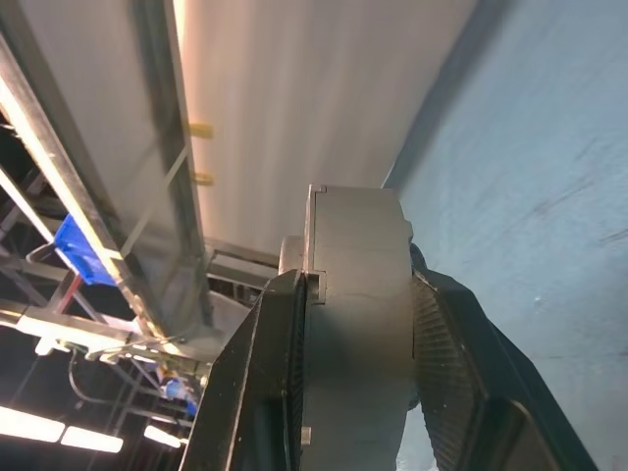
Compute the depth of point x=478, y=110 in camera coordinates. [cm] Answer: 40.5
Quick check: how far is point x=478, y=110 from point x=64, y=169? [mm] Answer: 467
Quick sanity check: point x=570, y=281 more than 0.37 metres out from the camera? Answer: Nope
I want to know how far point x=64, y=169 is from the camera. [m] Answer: 0.444
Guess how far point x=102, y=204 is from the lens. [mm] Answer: 525
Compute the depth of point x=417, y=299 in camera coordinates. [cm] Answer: 8.4
